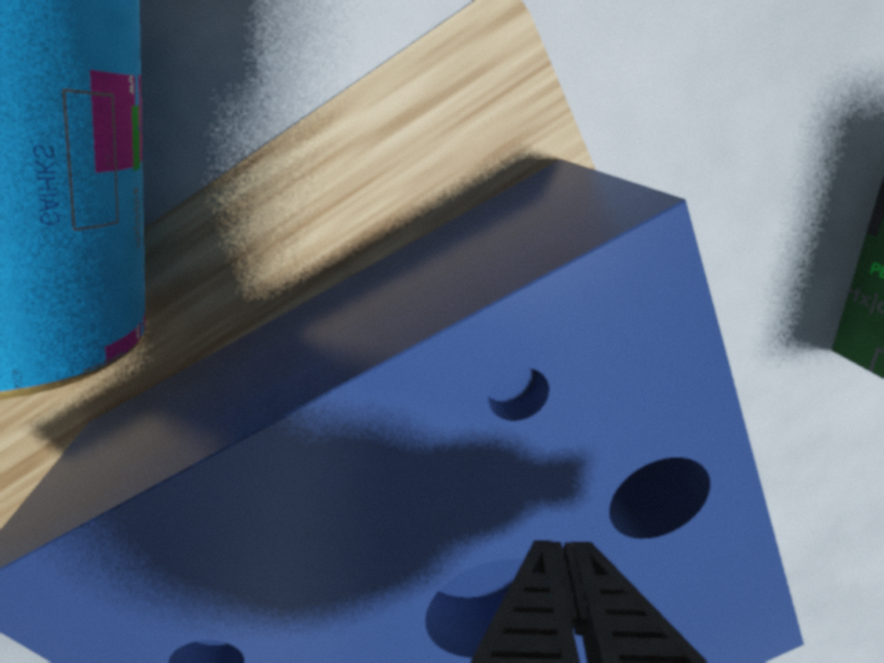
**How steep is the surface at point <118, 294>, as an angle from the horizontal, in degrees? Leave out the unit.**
75

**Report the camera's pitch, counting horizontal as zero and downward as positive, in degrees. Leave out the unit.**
63

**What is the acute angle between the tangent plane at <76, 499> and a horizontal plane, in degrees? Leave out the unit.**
90

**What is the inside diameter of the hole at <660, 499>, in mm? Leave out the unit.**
34

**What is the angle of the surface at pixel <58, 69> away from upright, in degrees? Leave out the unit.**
36

